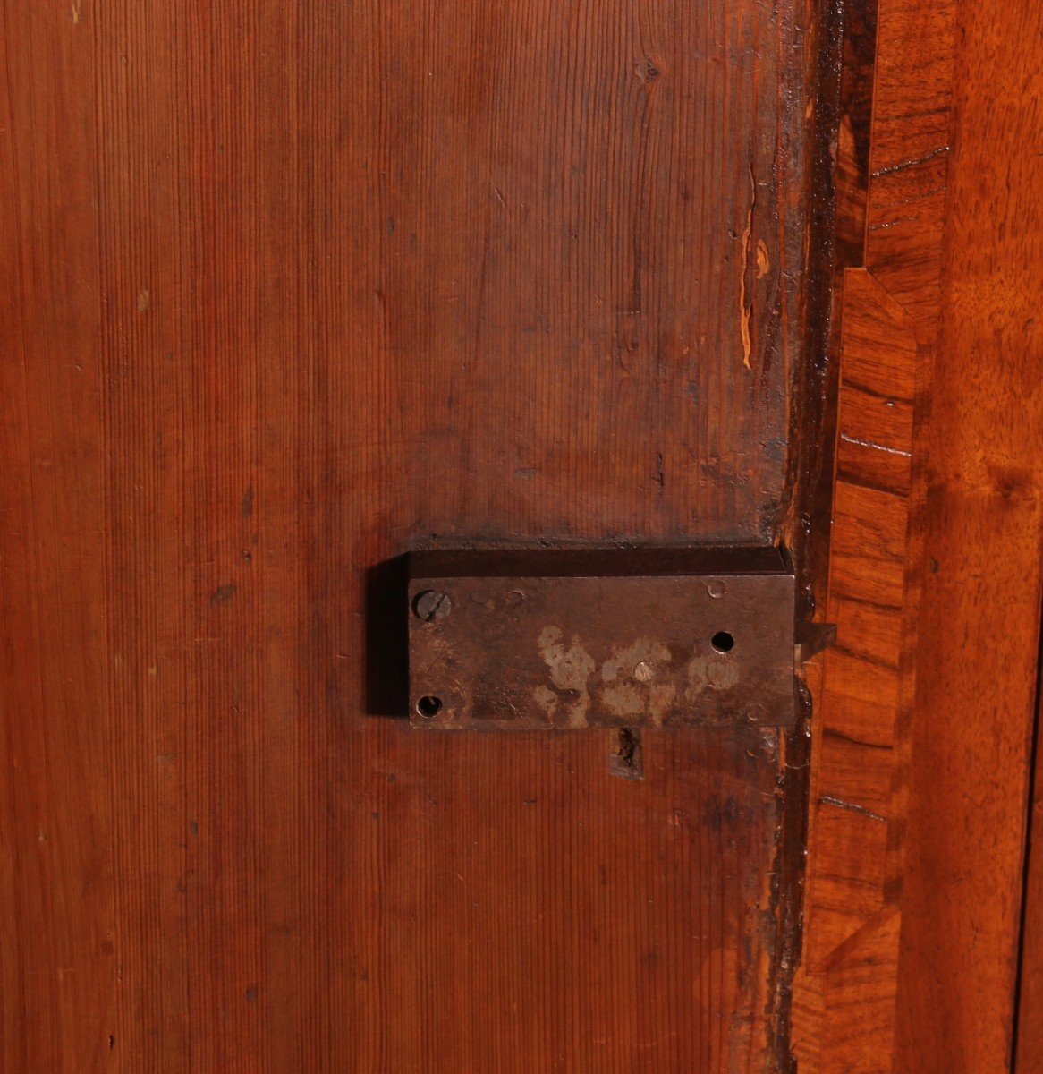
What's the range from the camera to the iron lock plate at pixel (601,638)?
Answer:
About 0.428 metres
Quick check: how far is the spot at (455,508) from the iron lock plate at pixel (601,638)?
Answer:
About 0.060 metres
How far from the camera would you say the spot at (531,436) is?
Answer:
About 0.443 metres
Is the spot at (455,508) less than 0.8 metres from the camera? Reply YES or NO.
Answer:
YES
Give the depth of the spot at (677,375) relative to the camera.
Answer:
About 0.439 metres
